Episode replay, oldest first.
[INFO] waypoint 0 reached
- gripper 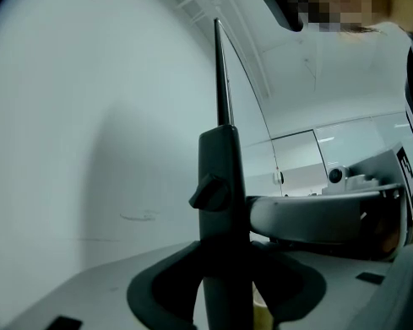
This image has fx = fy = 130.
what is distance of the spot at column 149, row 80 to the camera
49 centimetres
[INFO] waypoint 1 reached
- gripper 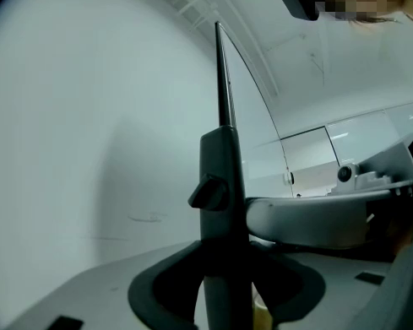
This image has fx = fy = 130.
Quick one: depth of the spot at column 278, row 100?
202 centimetres
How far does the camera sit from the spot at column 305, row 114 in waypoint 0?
174 centimetres
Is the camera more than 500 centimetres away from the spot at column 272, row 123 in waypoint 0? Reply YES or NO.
NO
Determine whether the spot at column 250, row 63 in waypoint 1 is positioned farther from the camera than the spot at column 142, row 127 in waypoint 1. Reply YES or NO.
YES
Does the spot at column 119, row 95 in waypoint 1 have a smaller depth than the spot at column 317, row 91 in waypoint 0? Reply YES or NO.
YES
